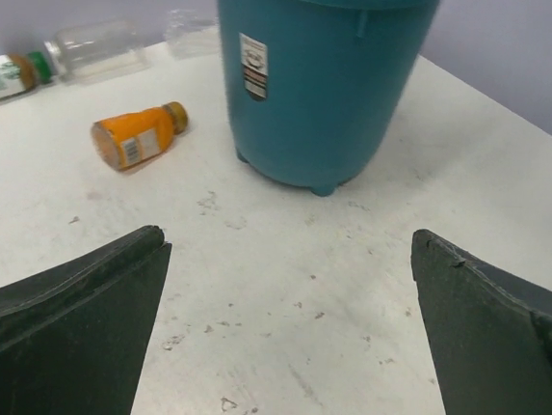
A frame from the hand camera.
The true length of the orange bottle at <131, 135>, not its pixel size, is 120 mm.
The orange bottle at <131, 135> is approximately 58 mm in width.
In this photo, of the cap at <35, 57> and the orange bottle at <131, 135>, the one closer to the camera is the orange bottle.
